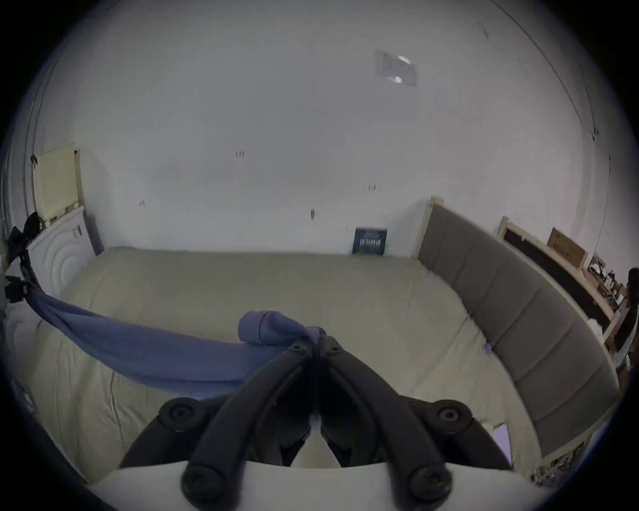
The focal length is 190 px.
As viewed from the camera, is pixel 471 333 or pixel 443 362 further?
pixel 471 333

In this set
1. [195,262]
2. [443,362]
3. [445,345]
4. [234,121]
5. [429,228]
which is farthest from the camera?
[429,228]

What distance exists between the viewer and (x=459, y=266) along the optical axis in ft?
2.026

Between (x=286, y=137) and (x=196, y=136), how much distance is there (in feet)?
1.368

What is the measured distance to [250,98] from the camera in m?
0.578

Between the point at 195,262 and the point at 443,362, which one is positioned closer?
the point at 443,362

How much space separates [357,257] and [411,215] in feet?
1.251

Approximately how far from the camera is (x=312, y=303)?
60.5cm

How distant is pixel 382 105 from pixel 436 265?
77.2cm

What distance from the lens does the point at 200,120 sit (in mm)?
586

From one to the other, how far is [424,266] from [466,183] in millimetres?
595

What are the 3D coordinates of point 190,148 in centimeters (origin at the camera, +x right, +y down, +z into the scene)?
(-59.3, -49.1, 64.2)

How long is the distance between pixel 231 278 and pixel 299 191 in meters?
0.473

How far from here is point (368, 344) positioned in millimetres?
469

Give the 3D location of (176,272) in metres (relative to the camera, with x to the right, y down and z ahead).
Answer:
(-0.620, 0.074, 0.664)

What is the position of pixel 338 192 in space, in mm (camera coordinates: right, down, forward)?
(86, -290, 835)

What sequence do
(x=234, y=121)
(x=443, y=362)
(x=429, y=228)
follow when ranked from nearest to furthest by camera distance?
(x=443, y=362) < (x=234, y=121) < (x=429, y=228)

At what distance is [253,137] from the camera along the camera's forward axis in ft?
2.199

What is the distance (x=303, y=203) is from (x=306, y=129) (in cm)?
33.5

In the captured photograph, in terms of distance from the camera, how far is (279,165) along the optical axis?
0.746 m

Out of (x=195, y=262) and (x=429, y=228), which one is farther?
(x=429, y=228)

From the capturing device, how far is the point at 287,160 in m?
0.741

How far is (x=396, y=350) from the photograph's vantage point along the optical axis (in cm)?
44.6
